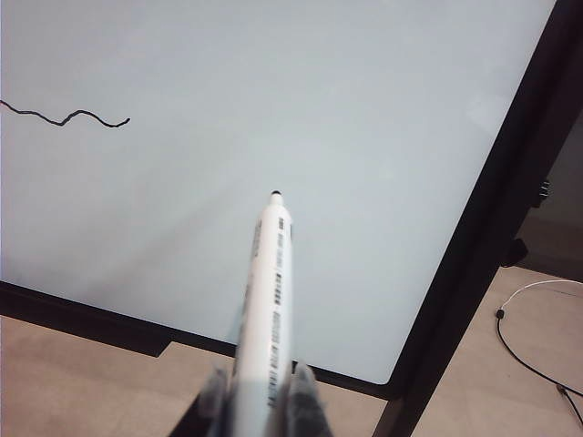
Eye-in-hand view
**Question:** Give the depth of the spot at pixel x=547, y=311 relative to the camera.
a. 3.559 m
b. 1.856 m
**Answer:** b

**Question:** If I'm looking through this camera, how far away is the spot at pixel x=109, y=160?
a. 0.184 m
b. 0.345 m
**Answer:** b

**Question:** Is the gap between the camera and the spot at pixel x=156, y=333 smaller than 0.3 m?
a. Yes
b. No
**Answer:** b

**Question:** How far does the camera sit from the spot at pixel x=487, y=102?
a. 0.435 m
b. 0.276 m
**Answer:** b

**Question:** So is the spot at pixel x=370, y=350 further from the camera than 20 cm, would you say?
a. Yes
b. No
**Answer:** a

